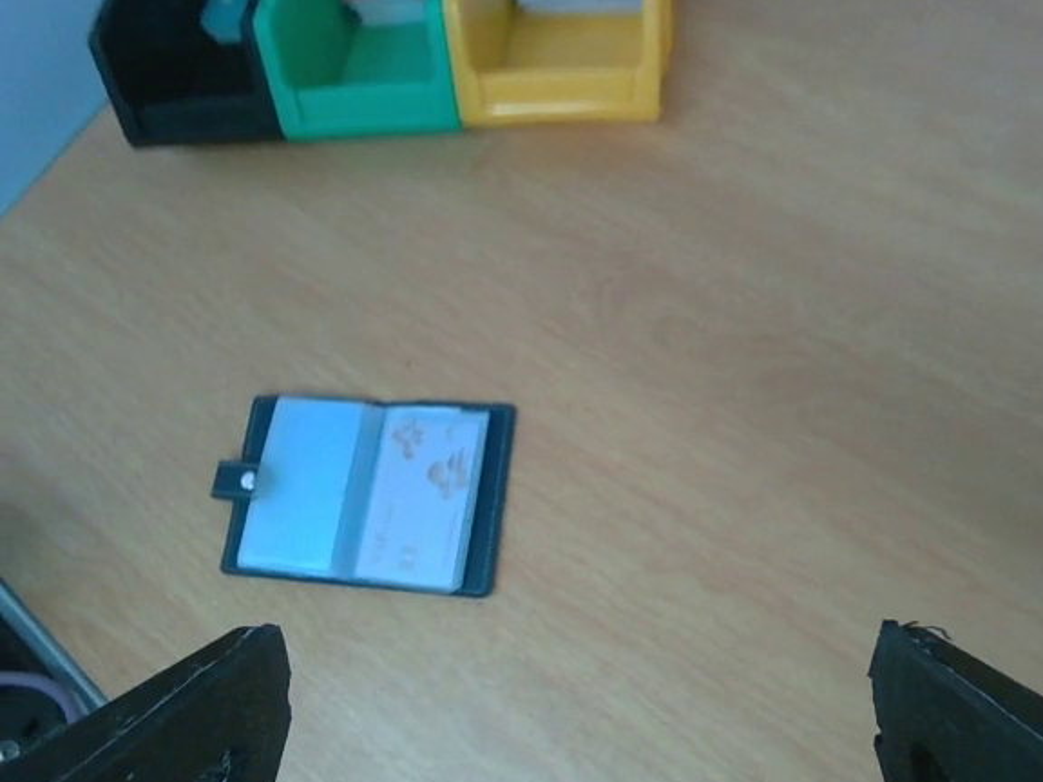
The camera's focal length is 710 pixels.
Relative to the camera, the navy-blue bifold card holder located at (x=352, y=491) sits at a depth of 0.382 m.
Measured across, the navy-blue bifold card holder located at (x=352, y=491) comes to 0.098 m.
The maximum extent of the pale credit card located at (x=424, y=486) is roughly 0.097 m.
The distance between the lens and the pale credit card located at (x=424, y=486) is 0.376 m.
